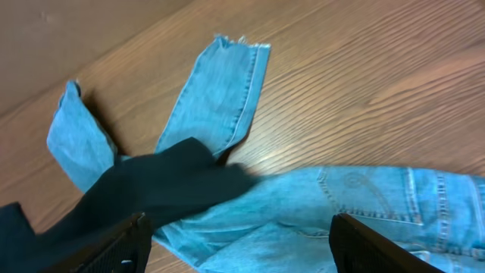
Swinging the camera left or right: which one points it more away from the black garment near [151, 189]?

right

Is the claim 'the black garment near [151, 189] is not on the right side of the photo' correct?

yes

